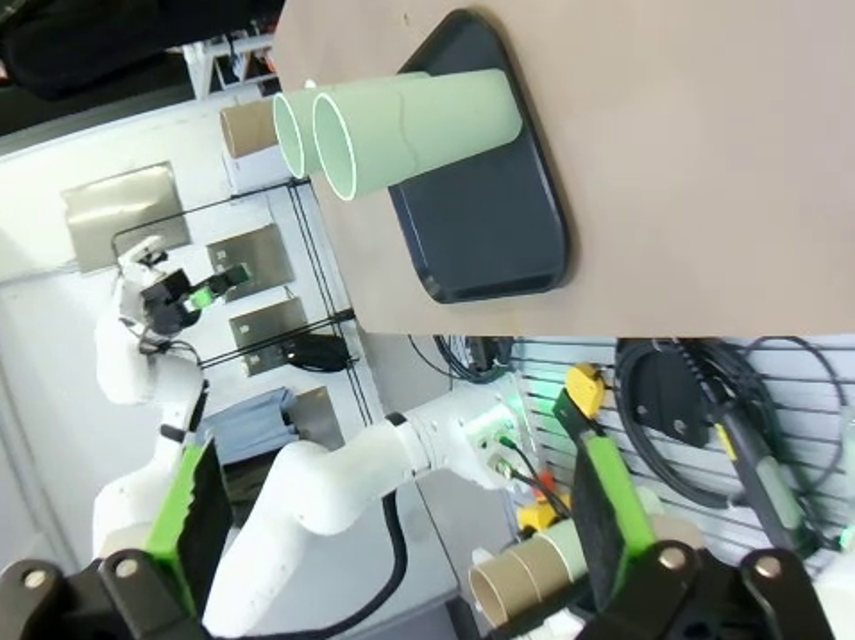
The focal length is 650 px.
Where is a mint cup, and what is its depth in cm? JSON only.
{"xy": [389, 131], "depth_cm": 47.3}
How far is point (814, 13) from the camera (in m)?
0.256
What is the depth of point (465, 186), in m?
0.658
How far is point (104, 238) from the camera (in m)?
3.914
